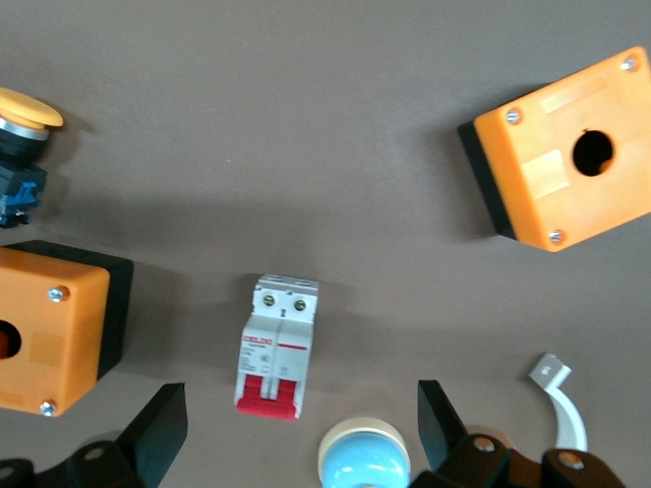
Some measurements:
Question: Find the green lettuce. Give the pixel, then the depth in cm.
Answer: no green lettuce in view

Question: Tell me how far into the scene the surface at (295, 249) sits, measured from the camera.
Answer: 26.1 cm

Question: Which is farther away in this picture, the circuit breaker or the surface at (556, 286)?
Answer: the surface at (556, 286)

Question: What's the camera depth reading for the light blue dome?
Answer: 25.5 cm

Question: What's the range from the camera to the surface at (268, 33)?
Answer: 24.0 cm

